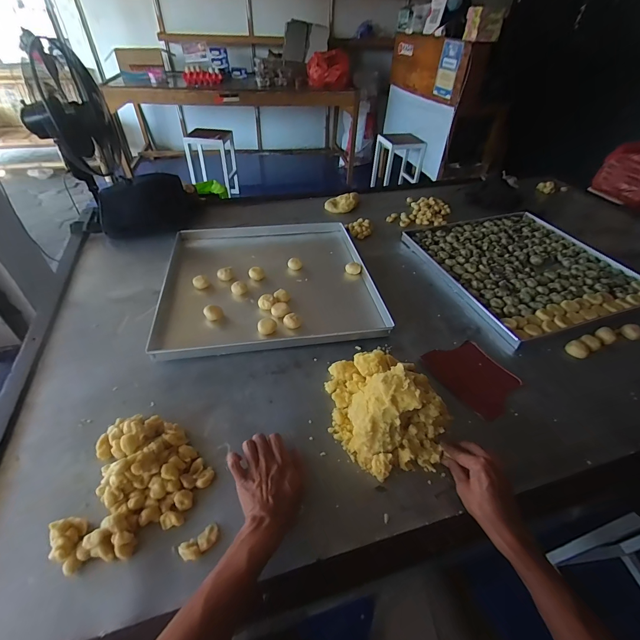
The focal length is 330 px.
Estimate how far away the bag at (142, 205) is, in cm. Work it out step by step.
Opposite edges: (99, 213), (197, 198)
True span: about 30.2 cm
Span in pixels = sqrt((197 - 99)^2 + (213 - 198)^2) = 99 px
Distance = focal length * true span / span in pixels = 330 * 30.2 / 99 = 100.7 cm
